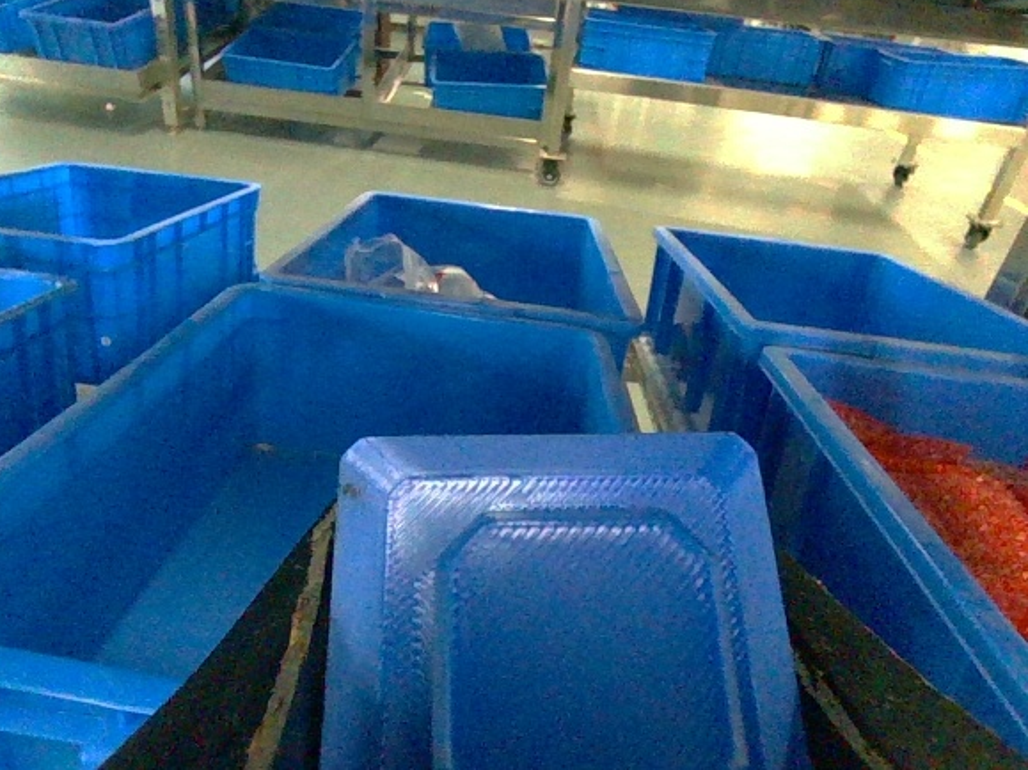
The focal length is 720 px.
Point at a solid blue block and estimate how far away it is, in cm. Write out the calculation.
Pixel: (556, 602)
Edge pixels: (332, 602), (780, 602)
Size in the image = 780 - 332 = 448 px
Actual size ≈ 4.2 cm
Depth = focal length × actual size / size in the image = 720 × 4.2 / 448 = 6.8 cm
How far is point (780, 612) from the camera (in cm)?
6.7
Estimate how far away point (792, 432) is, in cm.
54.6
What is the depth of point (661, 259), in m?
1.008
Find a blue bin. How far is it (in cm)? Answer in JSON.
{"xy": [150, 245], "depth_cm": 75.2}
